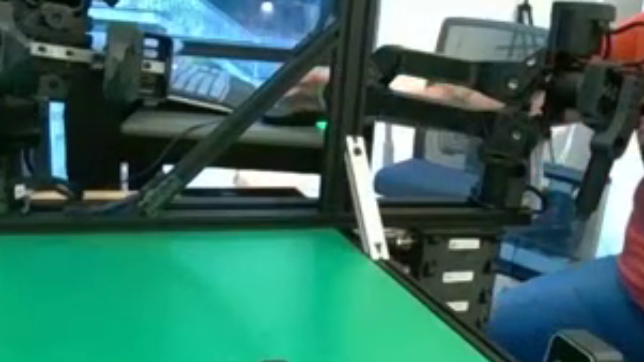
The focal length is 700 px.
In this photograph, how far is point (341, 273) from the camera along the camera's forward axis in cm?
67.5

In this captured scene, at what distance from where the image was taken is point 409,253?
2.874 ft

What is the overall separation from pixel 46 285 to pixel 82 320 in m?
0.078

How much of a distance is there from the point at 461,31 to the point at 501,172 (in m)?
1.862

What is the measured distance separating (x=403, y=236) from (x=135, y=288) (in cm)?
37.4

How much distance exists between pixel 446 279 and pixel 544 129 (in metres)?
0.246

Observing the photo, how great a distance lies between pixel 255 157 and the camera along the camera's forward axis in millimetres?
1026

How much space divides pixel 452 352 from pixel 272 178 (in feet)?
1.786

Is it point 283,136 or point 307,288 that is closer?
point 307,288

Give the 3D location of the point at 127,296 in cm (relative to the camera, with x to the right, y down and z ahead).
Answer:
(-16.1, 9.7, 58.5)

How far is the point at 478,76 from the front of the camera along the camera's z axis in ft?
3.314

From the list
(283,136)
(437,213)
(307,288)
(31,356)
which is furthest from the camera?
(283,136)

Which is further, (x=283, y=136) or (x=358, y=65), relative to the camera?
(x=283, y=136)

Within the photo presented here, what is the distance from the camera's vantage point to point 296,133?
3.465ft

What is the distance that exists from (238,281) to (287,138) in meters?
0.438

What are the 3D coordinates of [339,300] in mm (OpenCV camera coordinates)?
(16, 107, 608)

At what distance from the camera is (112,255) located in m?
0.673

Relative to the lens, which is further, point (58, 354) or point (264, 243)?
point (264, 243)

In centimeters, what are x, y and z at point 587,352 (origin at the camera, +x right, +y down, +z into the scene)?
(18.0, 11.5, 44.5)

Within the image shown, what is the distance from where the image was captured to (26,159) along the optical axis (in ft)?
2.458

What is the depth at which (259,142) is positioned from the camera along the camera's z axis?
3.382 feet

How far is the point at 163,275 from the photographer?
63.4cm

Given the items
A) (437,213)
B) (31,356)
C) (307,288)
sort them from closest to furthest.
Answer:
(31,356) < (307,288) < (437,213)
